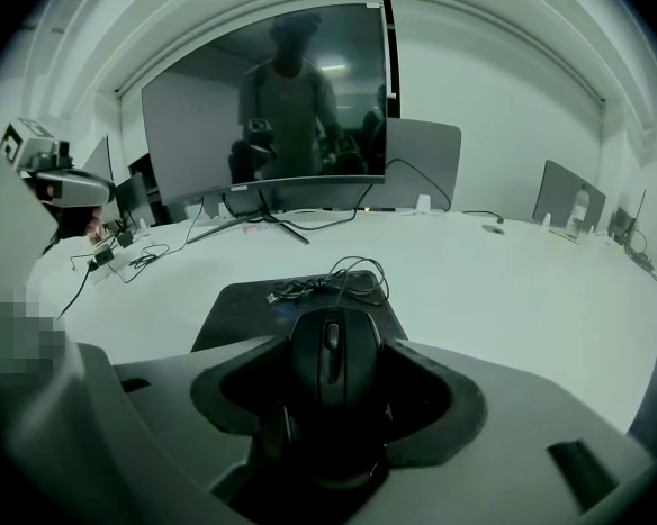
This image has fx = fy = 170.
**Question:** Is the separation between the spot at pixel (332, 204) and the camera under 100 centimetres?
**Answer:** yes

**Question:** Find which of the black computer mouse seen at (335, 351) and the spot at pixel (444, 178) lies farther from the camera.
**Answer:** the spot at pixel (444, 178)

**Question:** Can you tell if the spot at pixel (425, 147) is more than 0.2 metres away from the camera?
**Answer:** yes

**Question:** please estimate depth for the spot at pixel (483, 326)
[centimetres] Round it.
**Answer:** 14 centimetres

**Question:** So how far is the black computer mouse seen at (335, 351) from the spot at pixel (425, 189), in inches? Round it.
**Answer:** 19 inches

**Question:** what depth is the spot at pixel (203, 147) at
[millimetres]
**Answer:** 292 millimetres

